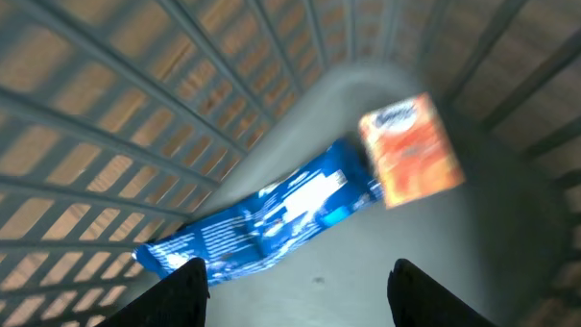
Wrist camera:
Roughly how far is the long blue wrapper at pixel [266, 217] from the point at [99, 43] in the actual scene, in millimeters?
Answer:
About 165 mm.
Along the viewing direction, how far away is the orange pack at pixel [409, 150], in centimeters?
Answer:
About 22.8 cm.
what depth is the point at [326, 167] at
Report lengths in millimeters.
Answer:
About 245 mm.
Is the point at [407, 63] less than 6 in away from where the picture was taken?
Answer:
Nope.
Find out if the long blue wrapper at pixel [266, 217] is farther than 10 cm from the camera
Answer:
Yep.
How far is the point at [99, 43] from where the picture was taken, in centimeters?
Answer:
About 12.7 cm.
